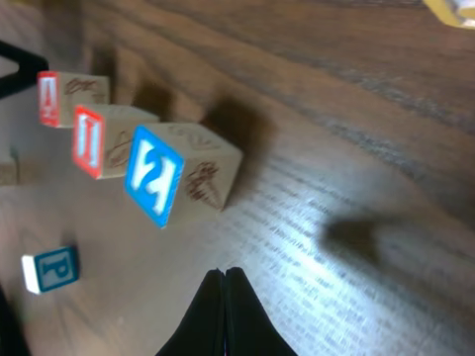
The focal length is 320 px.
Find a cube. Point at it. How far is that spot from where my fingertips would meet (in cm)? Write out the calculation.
Where the fingertips would meet: at (219, 294), depth ≈ 9.5 cm
Cube: at (68, 89), depth ≈ 17.5 cm
Forward = object depth - fingertip depth = 17.5 - 9.5 = 8.0 cm
Right of the fingertips ≈ -8.3 cm
Down from the fingertips ≈ -8.2 cm
Total distance = √(forward² + right² + down²) = √(8.0² + (-8.3)² + (-8.2)²) = 14.1 cm
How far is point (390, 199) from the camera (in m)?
0.090
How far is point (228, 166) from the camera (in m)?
0.122
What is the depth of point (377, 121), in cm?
9.0
